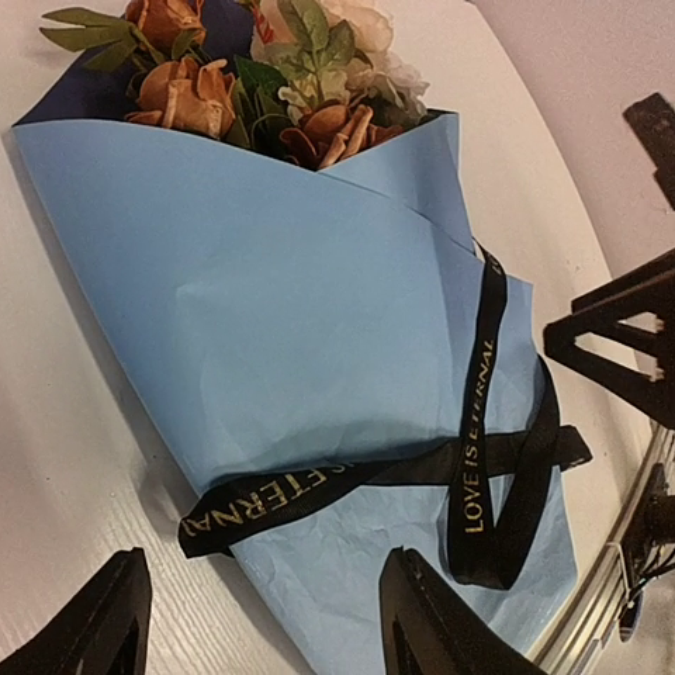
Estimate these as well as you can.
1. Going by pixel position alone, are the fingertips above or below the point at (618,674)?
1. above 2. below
1
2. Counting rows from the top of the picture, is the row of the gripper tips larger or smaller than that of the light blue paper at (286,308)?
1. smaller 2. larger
2
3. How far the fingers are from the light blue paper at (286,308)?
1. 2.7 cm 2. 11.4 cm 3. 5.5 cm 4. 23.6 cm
2
